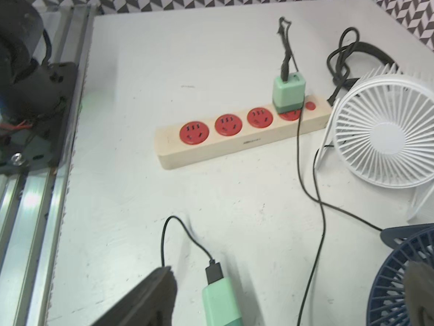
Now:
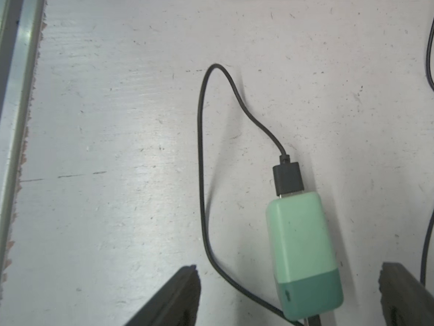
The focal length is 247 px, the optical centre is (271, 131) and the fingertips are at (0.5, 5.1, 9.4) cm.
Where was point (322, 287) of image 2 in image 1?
out of view
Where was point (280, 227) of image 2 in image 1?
[208, 301]
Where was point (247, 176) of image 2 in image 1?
[195, 280]
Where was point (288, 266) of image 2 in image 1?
[213, 322]
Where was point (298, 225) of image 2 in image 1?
[217, 298]
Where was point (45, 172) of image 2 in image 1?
[64, 311]
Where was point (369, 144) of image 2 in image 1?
[271, 239]
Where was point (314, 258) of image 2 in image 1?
[227, 314]
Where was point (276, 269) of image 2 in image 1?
out of view
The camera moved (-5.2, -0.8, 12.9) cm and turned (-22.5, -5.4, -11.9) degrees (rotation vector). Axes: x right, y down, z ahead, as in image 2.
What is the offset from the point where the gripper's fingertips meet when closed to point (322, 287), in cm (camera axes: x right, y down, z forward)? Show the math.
Same point in image 1: out of view, so can't triangulate
Depth ~ 10.8 cm
Right of the camera ~ 2.2 cm
Down from the camera ~ 6.4 cm
Offset = (right, down, depth) - fingertips = (2.2, 6.4, 10.8) - (0.5, 5.1, 9.4) = (1.7, 1.3, 1.4) cm
Between the fingers? maybe
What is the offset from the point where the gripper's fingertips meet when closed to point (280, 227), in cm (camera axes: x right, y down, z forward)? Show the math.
Same point in image 1: (208, 301)
Lens distortion: small
With the camera's turn undone = (208, 301) rotated by (22.5, 5.4, 11.9) degrees = (221, 171)
Disparity in x = 221 - 280 = -59 px
Pixels from centre = 221 - 271 = -50 px
Depth = (focal length * move right - pixels from centre * move ahead) / disparity = (247 * (-5.2) - (-50) * 12.9) / (-59) = (-1284.4 - (-645)) / (-59) = -639.4 / (-59) = 10.8 cm
Right of the camera ~ 0.4 cm
Down from the camera ~ 3.9 cm
Offset = (right, down, depth) - fingertips = (0.4, 3.9, 10.8) - (0.5, 5.1, 9.4) = (-0.1, -1.2, 1.4) cm
Between the fingers? no
